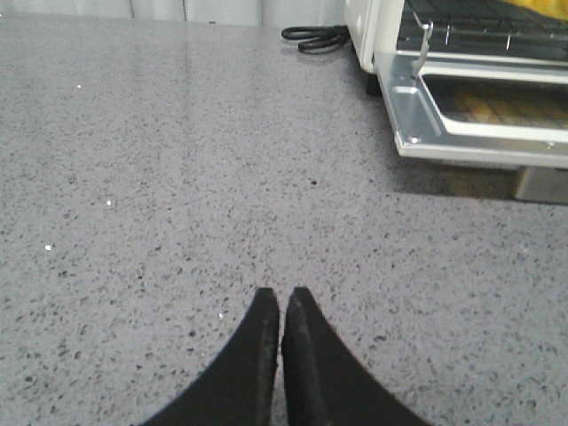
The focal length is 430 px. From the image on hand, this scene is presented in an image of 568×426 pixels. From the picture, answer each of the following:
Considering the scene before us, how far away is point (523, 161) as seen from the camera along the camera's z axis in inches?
9.43

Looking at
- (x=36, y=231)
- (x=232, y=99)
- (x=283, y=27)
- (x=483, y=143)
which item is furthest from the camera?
(x=283, y=27)

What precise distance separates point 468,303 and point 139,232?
15.8 cm

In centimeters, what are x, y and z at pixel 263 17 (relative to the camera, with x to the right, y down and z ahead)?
(-3.0, -24.6, 61.2)

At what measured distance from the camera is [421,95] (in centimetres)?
30.0

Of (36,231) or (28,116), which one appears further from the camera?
(28,116)

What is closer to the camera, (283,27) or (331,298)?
(331,298)

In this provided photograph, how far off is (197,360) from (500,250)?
15.7cm

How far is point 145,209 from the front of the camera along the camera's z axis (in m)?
0.24

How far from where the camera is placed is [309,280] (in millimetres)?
197

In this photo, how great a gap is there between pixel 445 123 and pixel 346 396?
230mm

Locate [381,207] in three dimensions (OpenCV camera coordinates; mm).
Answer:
(55, 8, 248)

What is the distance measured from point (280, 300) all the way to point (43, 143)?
0.685 feet

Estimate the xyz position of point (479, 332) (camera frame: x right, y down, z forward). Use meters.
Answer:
(0.079, 0.056, 0.177)

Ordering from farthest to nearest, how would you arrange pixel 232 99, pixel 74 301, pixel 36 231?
pixel 232 99, pixel 36 231, pixel 74 301

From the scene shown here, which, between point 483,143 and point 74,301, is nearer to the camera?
point 74,301

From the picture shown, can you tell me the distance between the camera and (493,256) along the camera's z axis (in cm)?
21.8

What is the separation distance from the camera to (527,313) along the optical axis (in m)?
0.19

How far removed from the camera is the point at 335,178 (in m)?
0.27

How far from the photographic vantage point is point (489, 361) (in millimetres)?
165

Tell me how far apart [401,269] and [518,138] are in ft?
0.37

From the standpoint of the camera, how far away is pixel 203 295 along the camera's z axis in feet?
0.61

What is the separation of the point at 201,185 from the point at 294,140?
0.09 metres
